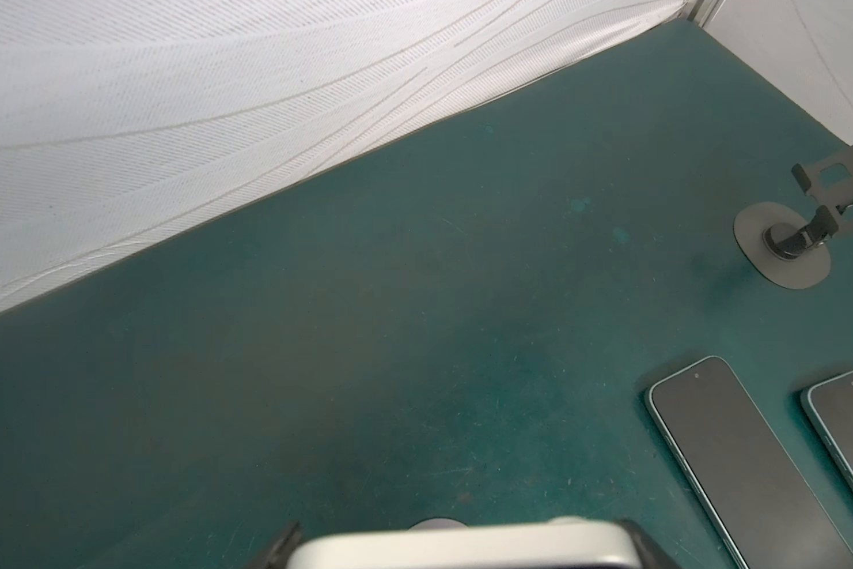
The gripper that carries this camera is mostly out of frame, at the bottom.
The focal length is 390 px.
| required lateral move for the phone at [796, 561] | right |
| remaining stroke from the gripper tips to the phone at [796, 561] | 9 centimetres |
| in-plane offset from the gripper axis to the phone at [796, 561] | right 21 centimetres and down 14 centimetres |
